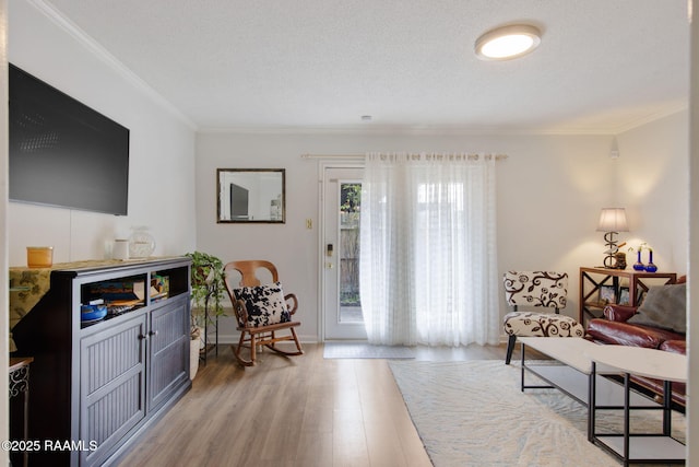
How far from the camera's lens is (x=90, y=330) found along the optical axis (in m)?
1.75

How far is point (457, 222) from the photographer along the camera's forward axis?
401cm

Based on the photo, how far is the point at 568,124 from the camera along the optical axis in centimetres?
392

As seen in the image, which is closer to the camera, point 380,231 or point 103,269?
point 103,269

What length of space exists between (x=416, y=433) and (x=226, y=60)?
2.74 meters

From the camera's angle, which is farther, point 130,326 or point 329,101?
point 329,101

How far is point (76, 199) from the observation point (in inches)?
84.8

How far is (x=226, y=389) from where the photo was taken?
9.43 ft

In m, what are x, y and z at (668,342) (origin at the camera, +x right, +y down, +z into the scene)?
(2.19, 0.75, 2.51)

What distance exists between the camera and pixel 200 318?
3.74m

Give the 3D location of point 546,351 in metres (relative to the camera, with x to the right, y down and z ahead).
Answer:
(1.33, 0.80, 2.47)

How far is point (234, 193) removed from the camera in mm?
4082

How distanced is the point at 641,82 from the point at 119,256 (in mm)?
4018

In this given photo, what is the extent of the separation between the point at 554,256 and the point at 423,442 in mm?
2932

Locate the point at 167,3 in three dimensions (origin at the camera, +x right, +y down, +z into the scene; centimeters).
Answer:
(-96, -121, 192)

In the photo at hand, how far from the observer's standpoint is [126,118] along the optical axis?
8.99ft

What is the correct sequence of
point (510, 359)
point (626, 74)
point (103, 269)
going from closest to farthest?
point (103, 269) < point (626, 74) < point (510, 359)

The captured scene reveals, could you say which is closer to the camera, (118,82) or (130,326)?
(130,326)

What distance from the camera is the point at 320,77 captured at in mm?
2783

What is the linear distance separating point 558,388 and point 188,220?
361 centimetres

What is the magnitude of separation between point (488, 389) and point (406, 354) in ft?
3.31

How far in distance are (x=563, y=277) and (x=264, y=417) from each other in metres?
3.21

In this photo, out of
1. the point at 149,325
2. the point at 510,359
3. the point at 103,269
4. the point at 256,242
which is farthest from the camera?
the point at 256,242
